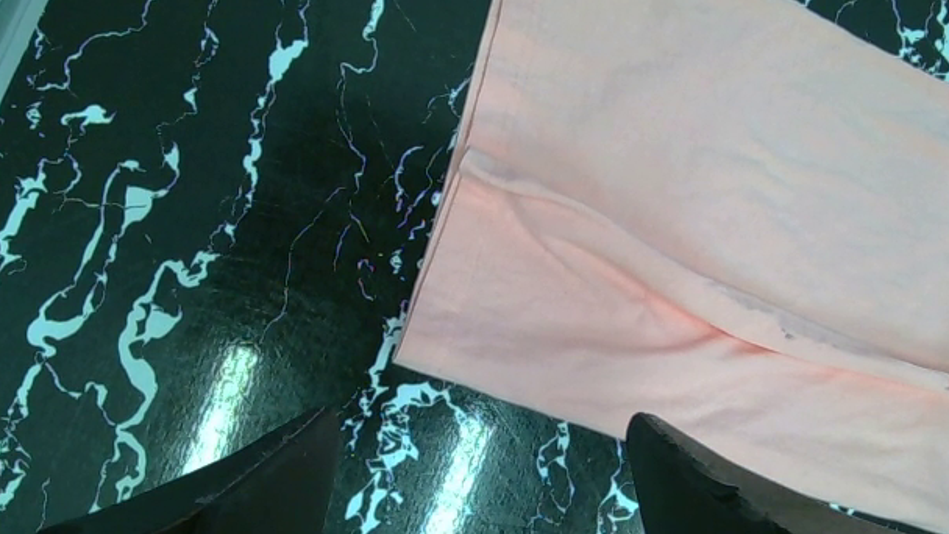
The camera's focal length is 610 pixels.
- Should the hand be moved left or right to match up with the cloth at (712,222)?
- The answer is right.
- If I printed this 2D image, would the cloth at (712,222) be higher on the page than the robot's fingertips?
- Yes.
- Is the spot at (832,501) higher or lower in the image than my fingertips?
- The spot at (832,501) is lower in the image.
